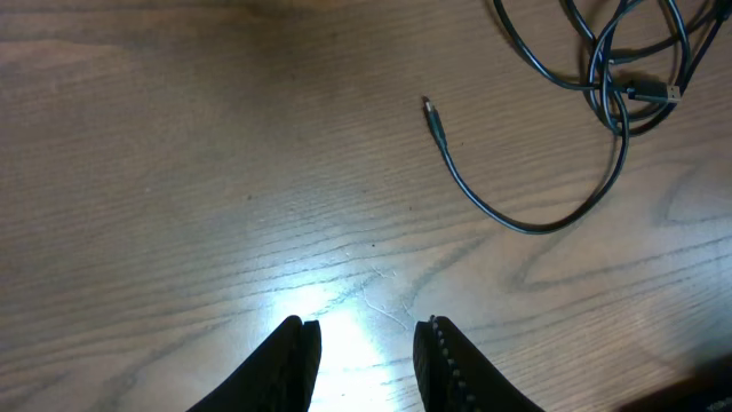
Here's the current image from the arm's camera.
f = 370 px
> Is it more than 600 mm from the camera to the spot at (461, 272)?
no
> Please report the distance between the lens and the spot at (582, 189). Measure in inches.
11.5 in
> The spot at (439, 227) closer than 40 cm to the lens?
yes
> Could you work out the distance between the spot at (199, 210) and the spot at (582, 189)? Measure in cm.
28.5 cm
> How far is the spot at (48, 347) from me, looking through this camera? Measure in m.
0.234 m
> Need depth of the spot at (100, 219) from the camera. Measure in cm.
23.0 cm
